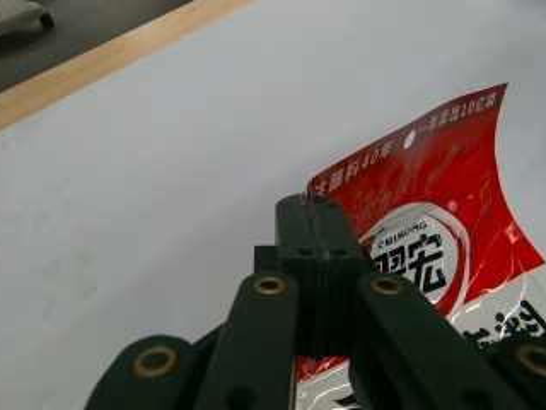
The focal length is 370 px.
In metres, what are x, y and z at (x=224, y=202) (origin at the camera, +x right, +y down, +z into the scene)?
(-0.033, -0.002, 0.250)

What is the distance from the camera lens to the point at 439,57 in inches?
13.05

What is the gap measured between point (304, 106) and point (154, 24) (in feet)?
0.781

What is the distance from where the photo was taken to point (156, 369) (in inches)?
2.16

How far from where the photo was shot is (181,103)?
0.310 metres

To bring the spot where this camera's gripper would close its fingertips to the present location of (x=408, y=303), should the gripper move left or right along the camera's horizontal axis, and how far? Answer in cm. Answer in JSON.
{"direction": "right", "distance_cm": 1.7}

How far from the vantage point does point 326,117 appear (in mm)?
293

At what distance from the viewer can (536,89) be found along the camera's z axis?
301 mm

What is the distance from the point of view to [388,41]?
34.8 centimetres

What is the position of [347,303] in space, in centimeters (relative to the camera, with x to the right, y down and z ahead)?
(1.6, 2.2, 8.2)

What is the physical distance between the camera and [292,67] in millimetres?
332

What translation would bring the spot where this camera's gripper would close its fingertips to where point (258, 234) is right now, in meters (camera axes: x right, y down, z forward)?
(-0.017, 0.011, 0.121)

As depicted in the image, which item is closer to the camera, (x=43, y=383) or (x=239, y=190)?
(x=43, y=383)

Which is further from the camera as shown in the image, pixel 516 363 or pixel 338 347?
pixel 338 347

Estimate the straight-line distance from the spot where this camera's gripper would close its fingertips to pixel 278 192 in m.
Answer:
0.140

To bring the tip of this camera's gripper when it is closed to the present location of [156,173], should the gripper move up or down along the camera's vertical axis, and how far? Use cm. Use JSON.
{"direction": "up", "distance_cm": 3.0}

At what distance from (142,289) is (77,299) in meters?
0.038

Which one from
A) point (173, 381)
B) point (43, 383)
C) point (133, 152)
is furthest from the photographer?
point (133, 152)

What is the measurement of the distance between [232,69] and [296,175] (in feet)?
0.445

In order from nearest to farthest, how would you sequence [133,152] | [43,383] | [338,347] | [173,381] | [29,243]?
[173,381]
[338,347]
[43,383]
[29,243]
[133,152]

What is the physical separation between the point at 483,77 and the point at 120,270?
1.052 feet

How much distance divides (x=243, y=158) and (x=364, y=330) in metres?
0.213

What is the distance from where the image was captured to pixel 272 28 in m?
0.370

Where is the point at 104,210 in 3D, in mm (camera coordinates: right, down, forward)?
(-114, 4, 250)

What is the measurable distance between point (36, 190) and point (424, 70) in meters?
0.324

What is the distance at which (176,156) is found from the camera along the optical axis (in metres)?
0.276

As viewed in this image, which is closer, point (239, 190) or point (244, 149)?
point (239, 190)
